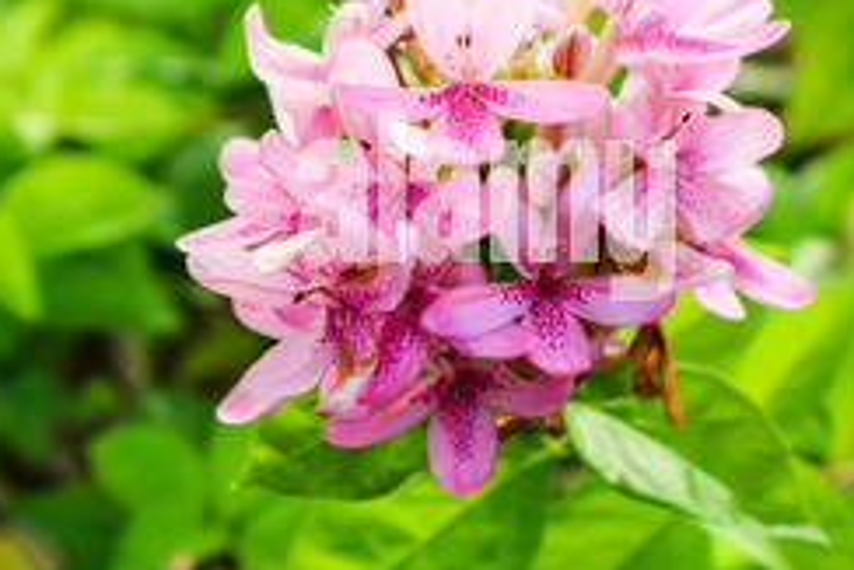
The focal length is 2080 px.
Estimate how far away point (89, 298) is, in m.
0.36
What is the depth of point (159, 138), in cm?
38.6
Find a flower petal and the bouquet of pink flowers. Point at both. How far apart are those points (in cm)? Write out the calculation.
Flower petal: at (544, 99), depth ≈ 24.2 cm
Bouquet of pink flowers: at (495, 180), depth ≈ 24.4 cm
Difference in the image plane ≈ 1.1 cm
Depth difference = 24.4 - 24.2 = 0.2 cm
Total distance = sqrt(difference in the image plane^2 + depth difference^2) = sqrt(1.1^2 + 0.2^2) = 1.1 cm
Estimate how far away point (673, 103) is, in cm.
24.9
